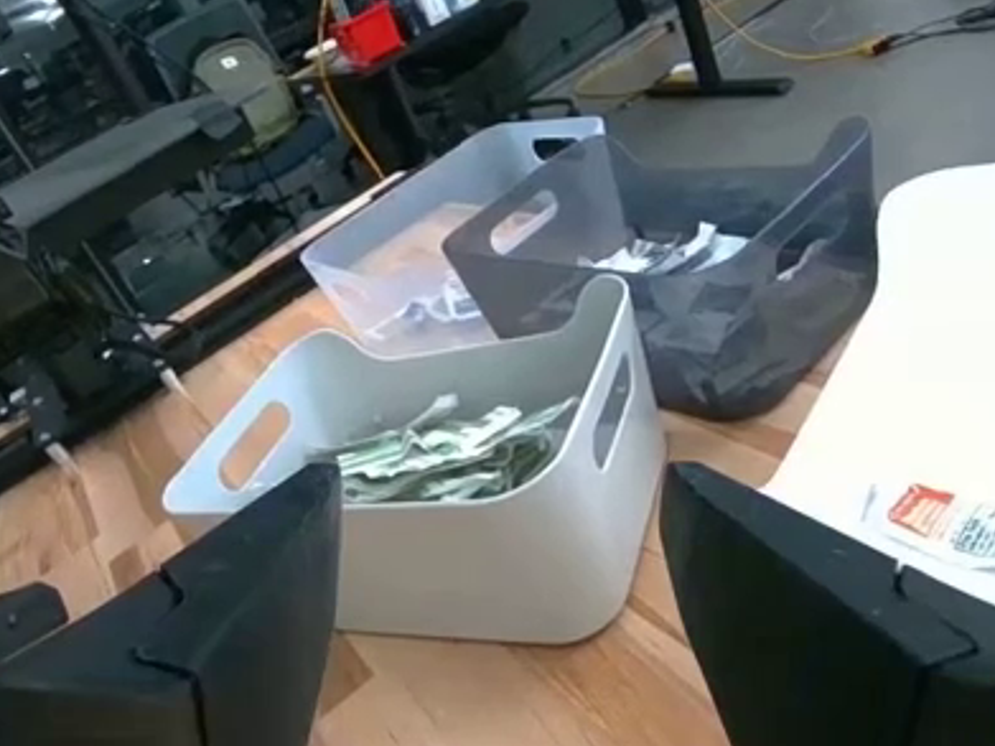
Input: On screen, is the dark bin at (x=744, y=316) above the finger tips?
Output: Yes.
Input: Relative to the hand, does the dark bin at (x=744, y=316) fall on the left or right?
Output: Right.
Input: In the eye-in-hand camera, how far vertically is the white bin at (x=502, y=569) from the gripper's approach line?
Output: Down 4.6 inches.
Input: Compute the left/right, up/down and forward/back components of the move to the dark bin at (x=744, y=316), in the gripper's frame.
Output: Right 5.0 inches, down 2.3 inches, forward 9.9 inches.
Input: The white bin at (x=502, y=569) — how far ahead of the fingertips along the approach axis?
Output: 5.9 inches.
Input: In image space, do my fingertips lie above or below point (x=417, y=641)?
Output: Above.
